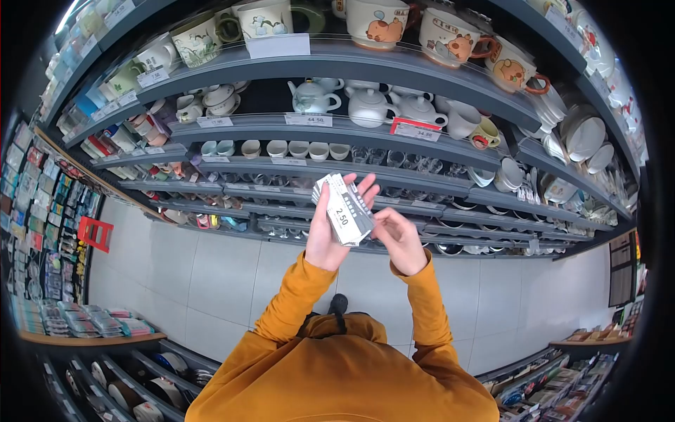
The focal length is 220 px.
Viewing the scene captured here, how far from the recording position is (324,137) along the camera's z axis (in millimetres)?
560

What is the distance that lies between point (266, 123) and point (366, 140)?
27.2 centimetres

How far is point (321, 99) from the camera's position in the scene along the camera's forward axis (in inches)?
15.38

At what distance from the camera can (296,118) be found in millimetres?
419

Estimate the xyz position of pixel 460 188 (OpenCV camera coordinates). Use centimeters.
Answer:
(41.9, -8.5, 57.2)

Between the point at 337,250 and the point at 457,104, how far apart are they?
40.5 cm

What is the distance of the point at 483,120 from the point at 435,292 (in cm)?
38.7

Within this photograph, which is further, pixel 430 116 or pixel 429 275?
pixel 430 116

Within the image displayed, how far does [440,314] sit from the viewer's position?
1.056 feet

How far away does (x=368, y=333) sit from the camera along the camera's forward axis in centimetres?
53.5

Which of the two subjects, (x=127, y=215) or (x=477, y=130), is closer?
(x=477, y=130)

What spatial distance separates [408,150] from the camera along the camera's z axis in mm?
548

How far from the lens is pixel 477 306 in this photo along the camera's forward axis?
4.469 ft

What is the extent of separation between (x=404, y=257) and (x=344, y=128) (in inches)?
11.66

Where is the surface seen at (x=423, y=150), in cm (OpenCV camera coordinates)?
(27.3, -18.1, 54.1)

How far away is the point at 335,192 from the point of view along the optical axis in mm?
319

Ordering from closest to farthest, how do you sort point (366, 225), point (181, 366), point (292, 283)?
point (366, 225) < point (292, 283) < point (181, 366)

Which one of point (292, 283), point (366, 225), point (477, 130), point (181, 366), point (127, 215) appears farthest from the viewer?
point (127, 215)

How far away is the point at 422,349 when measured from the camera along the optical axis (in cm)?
35.9

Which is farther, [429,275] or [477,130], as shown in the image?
[477,130]

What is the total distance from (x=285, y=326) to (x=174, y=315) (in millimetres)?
1807

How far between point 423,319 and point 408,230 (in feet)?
0.61

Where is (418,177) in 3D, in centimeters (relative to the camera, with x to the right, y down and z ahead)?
(26.9, -10.9, 57.9)
